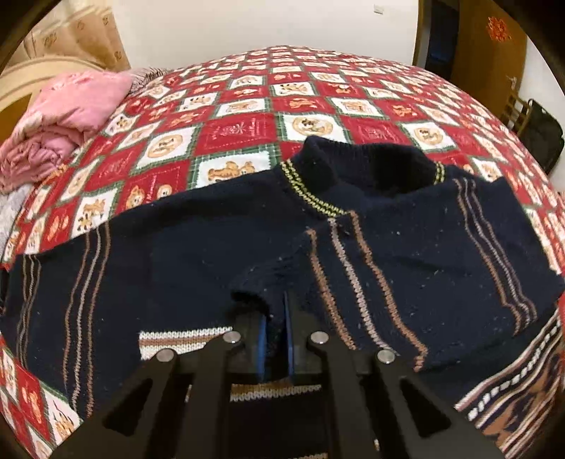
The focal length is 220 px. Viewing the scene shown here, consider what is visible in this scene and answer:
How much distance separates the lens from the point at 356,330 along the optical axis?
112 millimetres

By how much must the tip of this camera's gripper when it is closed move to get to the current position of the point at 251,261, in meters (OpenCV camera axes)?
(-0.016, -0.021, 0.014)

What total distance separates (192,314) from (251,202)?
0.313 ft

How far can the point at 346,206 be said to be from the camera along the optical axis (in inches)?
6.56

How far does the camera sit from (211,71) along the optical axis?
53.7 cm

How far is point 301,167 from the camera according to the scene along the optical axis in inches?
6.73

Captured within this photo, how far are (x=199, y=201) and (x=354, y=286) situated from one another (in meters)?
0.134

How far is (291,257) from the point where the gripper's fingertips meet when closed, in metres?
0.028

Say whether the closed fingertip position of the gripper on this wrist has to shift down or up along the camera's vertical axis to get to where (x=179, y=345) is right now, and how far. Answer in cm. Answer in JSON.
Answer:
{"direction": "down", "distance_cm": 2.9}

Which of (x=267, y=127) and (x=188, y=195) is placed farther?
(x=267, y=127)

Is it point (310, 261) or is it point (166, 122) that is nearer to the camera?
point (310, 261)

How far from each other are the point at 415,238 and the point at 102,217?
1.031ft

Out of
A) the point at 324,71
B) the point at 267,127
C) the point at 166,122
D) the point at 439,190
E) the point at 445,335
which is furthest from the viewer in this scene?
the point at 324,71

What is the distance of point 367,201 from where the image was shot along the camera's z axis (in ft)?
0.542

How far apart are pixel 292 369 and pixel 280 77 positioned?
1.820ft

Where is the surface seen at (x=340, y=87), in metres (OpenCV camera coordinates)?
(0.137, -0.327, 0.360)

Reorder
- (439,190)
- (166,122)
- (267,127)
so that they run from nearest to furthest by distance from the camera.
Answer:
(439,190)
(267,127)
(166,122)

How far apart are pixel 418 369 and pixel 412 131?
0.329m

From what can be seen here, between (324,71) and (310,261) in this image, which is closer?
(310,261)

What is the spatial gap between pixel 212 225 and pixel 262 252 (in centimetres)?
4.8

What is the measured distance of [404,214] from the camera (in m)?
0.145

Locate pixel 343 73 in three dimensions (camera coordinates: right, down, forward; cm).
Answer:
(18.3, -45.7, 43.9)

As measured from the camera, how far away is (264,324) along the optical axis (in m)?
0.091

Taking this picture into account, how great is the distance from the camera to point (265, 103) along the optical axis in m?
0.304

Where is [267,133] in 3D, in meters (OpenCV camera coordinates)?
(-0.011, -0.130, 0.238)

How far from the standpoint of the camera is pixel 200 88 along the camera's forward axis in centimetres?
41.1

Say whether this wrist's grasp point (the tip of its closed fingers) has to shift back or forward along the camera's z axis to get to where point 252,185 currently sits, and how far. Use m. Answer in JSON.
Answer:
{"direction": "forward", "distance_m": 0.041}
